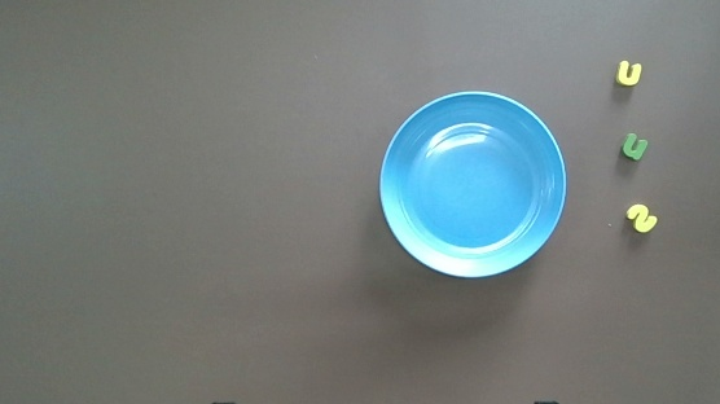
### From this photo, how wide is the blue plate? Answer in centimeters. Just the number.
19.5

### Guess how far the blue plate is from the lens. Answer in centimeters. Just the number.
55.0

